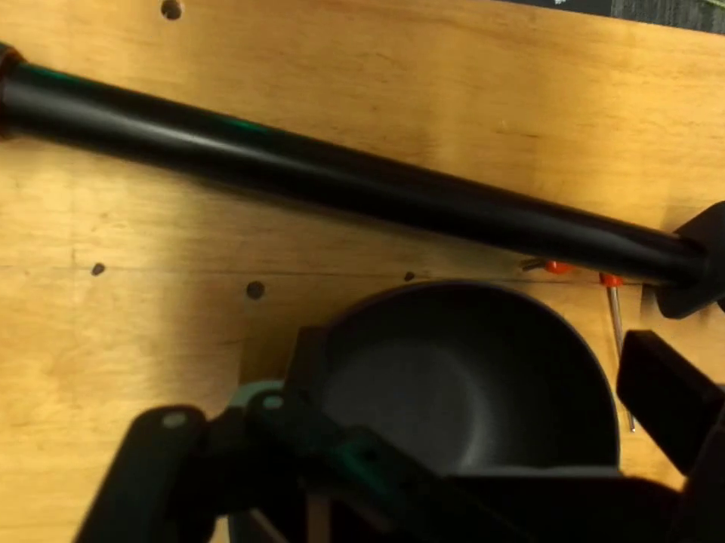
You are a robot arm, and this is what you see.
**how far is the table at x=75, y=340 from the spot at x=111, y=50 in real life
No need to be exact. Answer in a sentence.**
The distance from the spot at x=111, y=50 to the table at x=75, y=340 is 129 mm.

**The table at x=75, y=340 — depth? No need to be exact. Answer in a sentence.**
From the viewpoint of this photo, the table at x=75, y=340 is 253 mm away.

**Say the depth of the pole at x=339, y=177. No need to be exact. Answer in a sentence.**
The camera is separated from the pole at x=339, y=177 by 230 mm.

